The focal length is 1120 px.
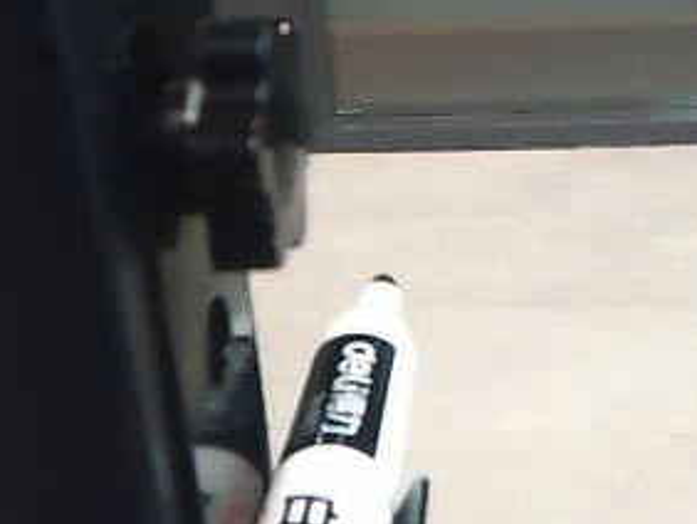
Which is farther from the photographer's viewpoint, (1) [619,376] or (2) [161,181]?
(1) [619,376]

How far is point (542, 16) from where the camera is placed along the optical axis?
84.14 inches

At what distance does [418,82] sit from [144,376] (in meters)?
2.19

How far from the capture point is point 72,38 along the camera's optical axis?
0.08 metres

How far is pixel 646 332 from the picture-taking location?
163.5 cm

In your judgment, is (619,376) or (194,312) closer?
(194,312)

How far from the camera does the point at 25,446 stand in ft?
0.32

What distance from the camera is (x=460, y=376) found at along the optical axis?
1580 mm

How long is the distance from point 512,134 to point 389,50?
298 millimetres

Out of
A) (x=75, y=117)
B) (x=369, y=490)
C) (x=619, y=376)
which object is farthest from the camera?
(x=619, y=376)

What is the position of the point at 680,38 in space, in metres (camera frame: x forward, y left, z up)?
(2.117, -0.637, 0.428)

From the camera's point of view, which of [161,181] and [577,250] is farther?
[577,250]

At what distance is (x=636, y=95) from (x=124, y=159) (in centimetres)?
220.0

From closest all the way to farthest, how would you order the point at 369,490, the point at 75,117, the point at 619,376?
the point at 75,117
the point at 369,490
the point at 619,376

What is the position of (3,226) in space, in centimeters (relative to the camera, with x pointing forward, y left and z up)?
(8.6, 2.6, 0.3)

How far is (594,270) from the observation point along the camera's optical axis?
5.920ft

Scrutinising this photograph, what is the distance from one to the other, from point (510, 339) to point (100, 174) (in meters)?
1.59

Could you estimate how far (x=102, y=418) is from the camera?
9.5cm

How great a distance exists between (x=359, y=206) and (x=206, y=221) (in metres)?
1.99

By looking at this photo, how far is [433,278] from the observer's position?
182.2 centimetres

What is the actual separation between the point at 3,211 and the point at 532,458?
1.37 metres

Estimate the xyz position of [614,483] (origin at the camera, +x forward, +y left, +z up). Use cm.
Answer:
(136.0, -32.0, -26.6)

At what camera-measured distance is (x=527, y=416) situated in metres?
1.49
